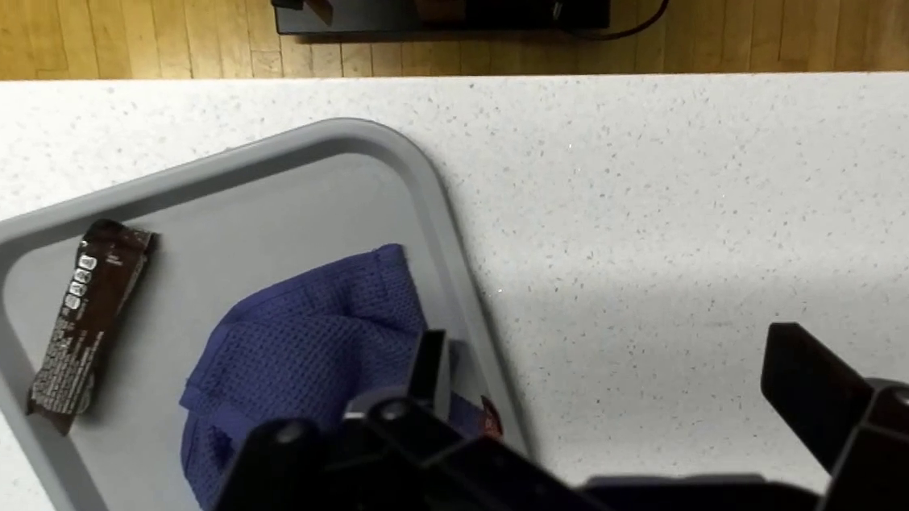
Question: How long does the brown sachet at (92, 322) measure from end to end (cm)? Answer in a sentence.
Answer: The actual length of the brown sachet at (92, 322) is close to 12.5cm.

